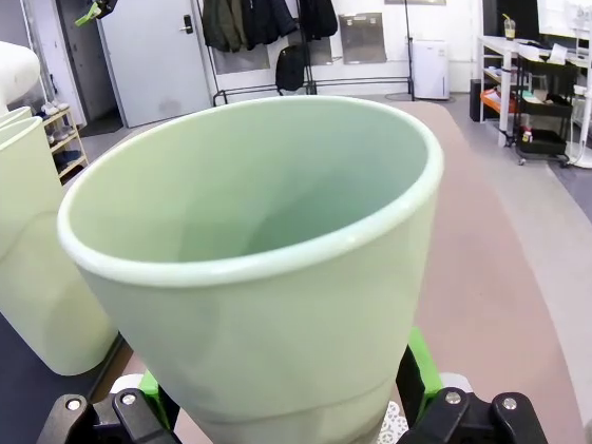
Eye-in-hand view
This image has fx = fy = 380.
(1) Which is closer to where the photo was taken from, the point at (93,49) or the point at (392,270)?
Solution: The point at (392,270).
(2) Depth to the point at (166,162), please.
Solution: Roughly 0.11 m.
(3) Next, the distance between the point at (545,170) and the point at (293,8).
Solution: Roughly 2.70 m.
(4) From this vantage point, how far off is the point at (545,170)?
Solution: Roughly 2.11 m.
